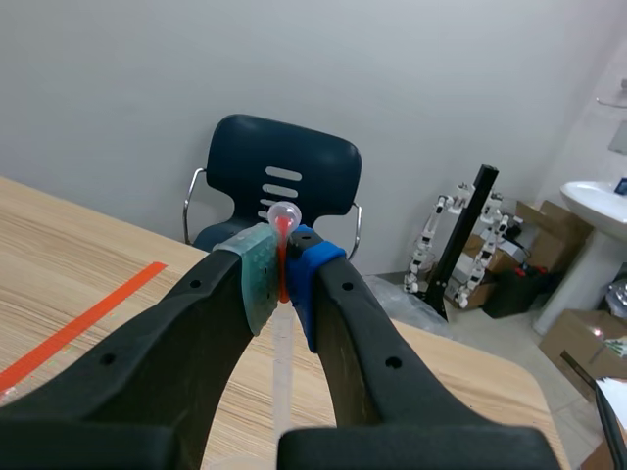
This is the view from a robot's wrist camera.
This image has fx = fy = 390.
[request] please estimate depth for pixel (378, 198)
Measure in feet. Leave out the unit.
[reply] 5.4
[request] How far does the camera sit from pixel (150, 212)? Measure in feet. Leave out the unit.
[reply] 4.1
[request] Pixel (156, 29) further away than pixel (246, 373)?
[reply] yes
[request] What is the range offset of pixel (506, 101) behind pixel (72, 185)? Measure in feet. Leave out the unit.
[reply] 1.4
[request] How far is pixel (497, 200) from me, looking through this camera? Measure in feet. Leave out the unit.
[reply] 5.5
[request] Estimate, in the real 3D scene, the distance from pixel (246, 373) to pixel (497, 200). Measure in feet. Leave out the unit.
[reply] 5.1
